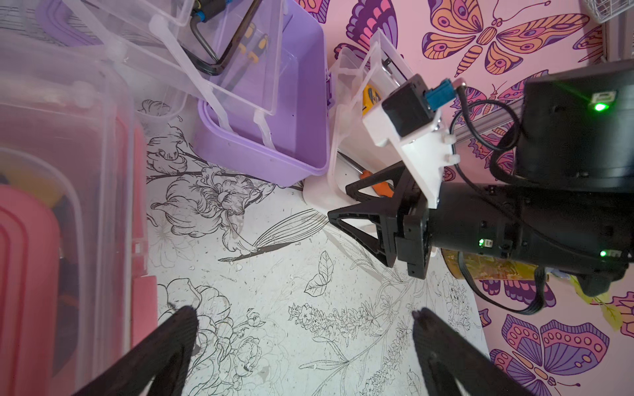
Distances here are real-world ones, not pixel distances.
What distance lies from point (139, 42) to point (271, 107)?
10.6 cm

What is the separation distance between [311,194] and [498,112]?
0.69 metres

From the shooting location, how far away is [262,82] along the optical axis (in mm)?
235

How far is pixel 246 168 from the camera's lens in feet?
0.86

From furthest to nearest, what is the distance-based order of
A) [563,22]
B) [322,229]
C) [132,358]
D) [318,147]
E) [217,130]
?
[563,22]
[322,229]
[318,147]
[217,130]
[132,358]

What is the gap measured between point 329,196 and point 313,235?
0.06m

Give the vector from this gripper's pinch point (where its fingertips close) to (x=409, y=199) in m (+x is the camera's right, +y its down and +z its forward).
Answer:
(0.092, -0.046, 0.103)

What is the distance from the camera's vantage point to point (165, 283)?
20.3 cm

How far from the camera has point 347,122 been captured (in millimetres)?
324

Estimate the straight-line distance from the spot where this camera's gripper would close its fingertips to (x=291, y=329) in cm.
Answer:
19.7

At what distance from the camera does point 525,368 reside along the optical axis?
0.54 metres

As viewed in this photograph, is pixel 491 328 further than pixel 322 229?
Yes

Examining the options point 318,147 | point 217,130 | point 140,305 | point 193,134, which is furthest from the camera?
point 318,147

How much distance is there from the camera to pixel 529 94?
5.39 inches

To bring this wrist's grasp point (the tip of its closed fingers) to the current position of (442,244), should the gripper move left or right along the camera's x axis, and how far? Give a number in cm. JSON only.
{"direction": "right", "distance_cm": 11.9}

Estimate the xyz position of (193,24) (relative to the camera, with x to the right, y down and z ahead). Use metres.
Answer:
(-0.100, -0.141, 0.197)

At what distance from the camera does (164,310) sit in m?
0.20

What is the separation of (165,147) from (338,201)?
0.686 feet

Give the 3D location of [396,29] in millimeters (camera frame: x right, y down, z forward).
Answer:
(181, -311, 447)

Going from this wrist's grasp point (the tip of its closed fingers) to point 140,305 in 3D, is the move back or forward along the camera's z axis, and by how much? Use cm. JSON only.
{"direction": "forward", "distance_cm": 3.0}

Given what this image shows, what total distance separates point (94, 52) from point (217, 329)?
0.753 ft

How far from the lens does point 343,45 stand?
0.47 m

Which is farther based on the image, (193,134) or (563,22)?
(563,22)

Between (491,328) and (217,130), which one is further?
(491,328)

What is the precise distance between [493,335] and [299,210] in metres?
0.68

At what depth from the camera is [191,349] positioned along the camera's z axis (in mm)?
83

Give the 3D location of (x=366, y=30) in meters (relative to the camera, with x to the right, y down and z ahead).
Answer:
(0.120, -0.309, 0.446)
